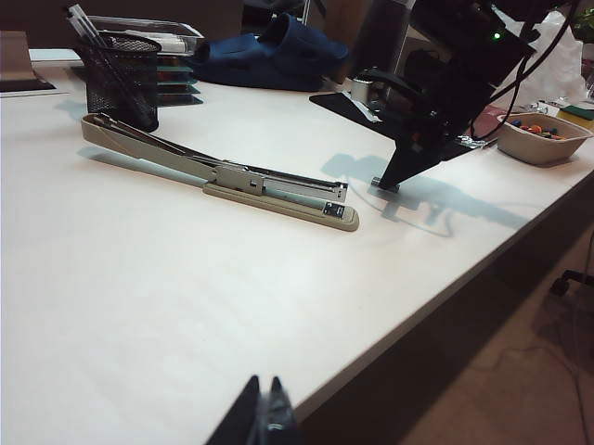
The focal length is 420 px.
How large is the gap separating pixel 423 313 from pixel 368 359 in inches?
2.96

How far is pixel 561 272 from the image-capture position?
179.3 centimetres

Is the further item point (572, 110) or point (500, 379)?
point (500, 379)

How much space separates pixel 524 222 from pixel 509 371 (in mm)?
946

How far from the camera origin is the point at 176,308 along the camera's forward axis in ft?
0.953

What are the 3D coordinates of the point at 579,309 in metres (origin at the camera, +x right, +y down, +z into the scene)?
(1.036, 0.324, 1.596)

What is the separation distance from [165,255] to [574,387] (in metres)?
1.378

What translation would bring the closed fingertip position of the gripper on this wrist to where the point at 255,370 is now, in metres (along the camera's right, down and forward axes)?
(-0.021, 0.053, 0.165)

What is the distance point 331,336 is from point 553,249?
1991 millimetres

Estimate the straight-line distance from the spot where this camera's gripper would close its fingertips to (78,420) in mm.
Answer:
172

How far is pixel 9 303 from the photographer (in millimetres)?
268

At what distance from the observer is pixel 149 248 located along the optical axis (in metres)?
0.338

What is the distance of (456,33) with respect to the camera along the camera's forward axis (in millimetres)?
397

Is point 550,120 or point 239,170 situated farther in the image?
point 550,120

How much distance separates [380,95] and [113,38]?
0.336m

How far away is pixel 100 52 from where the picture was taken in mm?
465

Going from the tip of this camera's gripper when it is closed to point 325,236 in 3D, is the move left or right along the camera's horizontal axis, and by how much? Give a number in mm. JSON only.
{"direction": "right", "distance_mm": 29}

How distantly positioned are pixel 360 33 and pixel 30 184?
74.8 cm

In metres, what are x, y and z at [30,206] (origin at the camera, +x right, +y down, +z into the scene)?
(-0.230, -0.014, 0.355)

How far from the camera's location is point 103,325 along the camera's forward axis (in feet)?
0.876

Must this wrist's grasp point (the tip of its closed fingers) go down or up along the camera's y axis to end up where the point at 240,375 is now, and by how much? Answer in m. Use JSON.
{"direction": "down", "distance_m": 0.054}

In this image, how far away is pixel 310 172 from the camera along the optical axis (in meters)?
0.512

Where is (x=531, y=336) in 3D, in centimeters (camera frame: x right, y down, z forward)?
(75.4, 37.9, 141.1)

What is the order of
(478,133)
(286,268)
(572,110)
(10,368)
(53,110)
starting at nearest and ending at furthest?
1. (10,368)
2. (286,268)
3. (53,110)
4. (478,133)
5. (572,110)

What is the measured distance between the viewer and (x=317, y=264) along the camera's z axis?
1.184ft

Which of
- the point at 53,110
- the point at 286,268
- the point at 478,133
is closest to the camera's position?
the point at 286,268

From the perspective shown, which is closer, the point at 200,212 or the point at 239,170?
the point at 200,212
